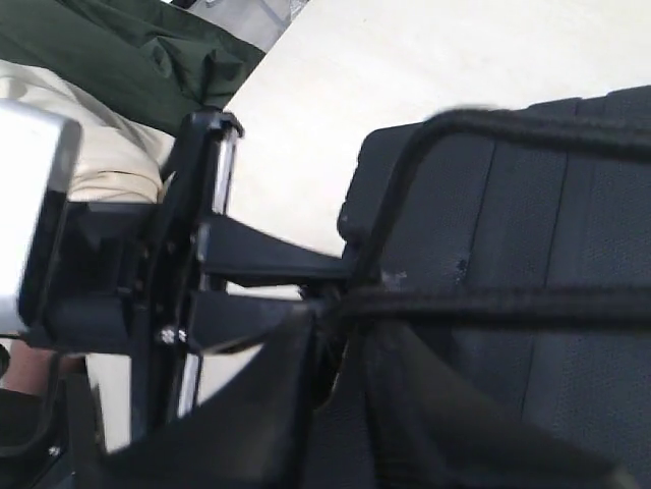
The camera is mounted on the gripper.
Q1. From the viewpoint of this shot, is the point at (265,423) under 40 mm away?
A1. Nope.

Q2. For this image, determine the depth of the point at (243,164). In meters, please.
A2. Roughly 0.530 m.

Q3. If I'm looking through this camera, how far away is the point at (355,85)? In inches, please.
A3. Roughly 18.6 in.

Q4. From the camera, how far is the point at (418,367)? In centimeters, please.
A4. Roughly 8.6 cm.

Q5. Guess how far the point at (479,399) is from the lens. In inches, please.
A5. Roughly 3.0 in.

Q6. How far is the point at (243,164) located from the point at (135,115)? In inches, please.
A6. Roughly 20.5 in.

